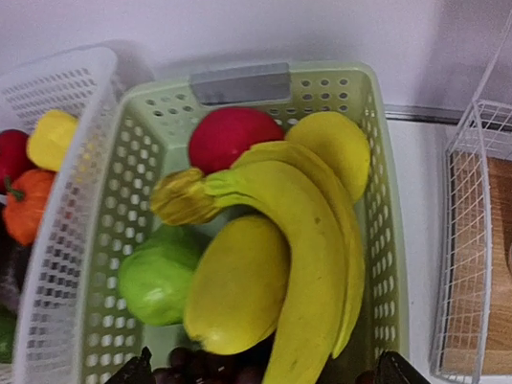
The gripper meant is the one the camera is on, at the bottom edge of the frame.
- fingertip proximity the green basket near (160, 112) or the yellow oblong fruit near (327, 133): the yellow oblong fruit
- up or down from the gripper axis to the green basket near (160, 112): up
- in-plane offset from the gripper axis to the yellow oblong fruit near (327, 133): right by 1.8 inches, up by 1.4 inches
